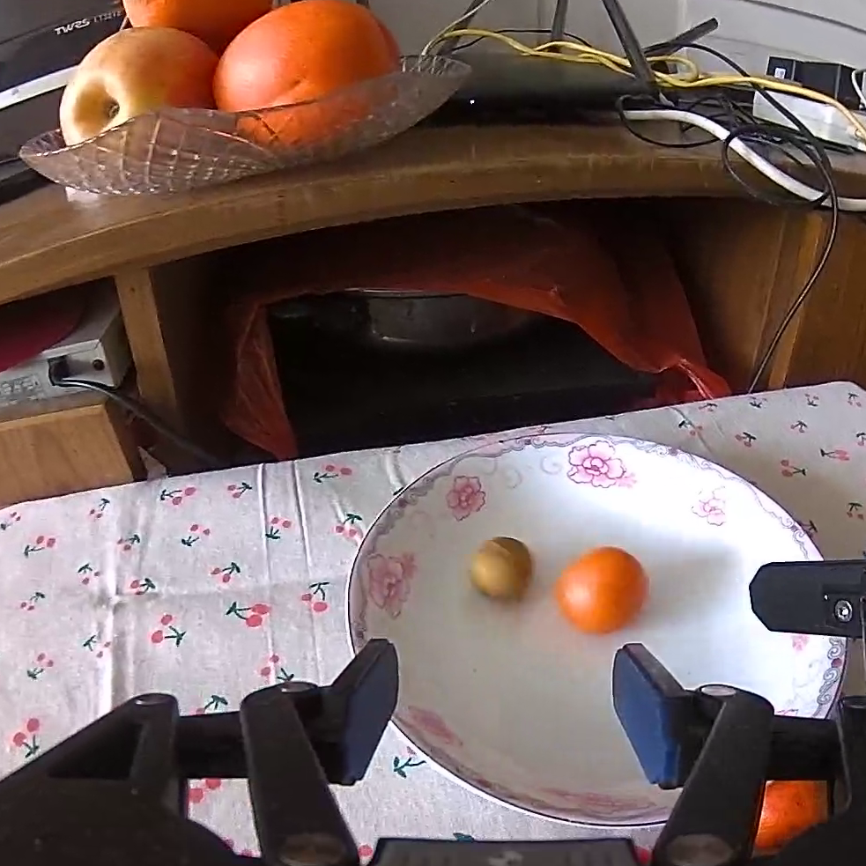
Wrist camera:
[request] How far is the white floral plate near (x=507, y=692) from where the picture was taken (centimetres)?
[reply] 22.3 centimetres
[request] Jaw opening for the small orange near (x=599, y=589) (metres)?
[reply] 0.034 metres
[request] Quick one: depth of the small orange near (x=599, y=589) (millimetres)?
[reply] 237 millimetres
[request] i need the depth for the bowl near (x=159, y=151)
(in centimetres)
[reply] 21.5 centimetres
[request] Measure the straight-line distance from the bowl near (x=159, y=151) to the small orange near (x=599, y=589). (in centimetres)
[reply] 25.0 centimetres
